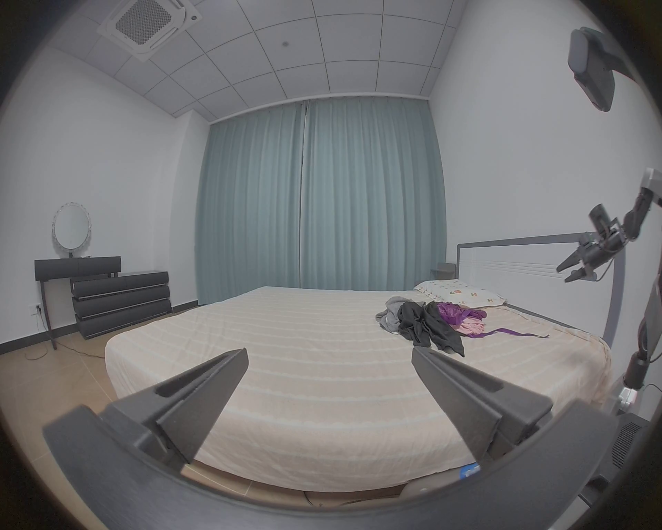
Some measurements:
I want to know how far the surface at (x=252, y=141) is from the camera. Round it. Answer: 203 centimetres
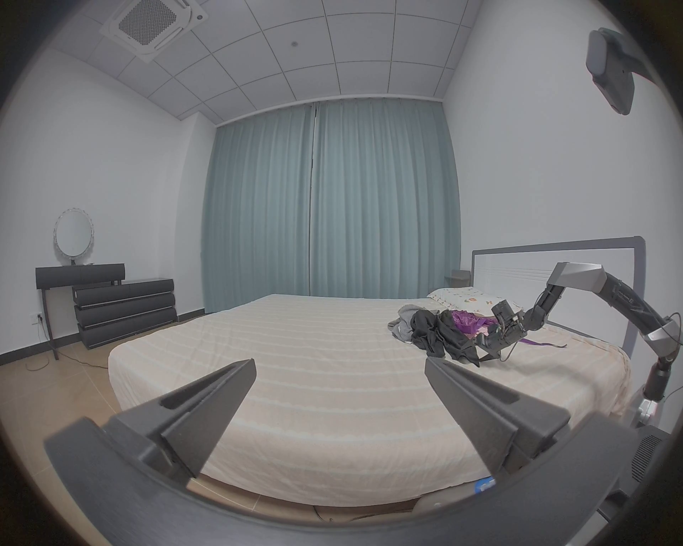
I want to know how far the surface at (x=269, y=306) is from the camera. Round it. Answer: 127 centimetres
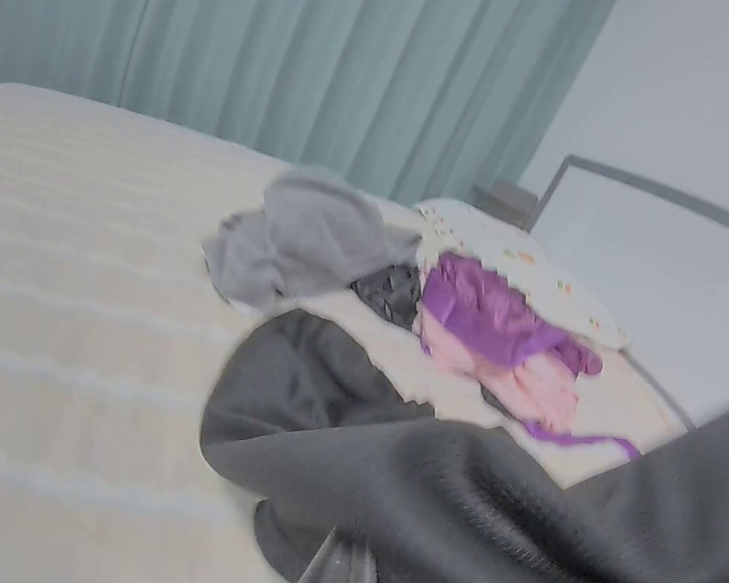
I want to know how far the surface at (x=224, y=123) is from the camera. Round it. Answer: 137 centimetres
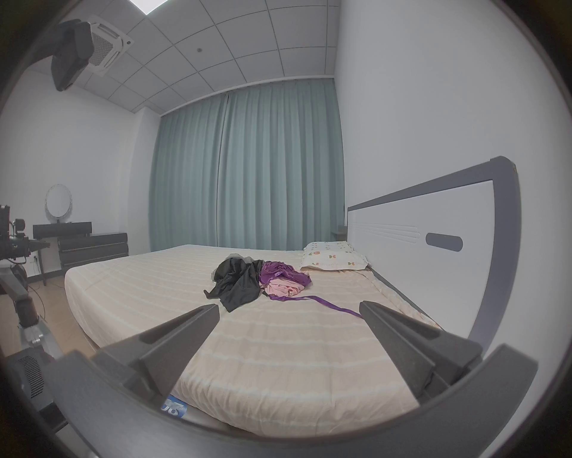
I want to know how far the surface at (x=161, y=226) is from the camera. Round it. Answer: 226 centimetres
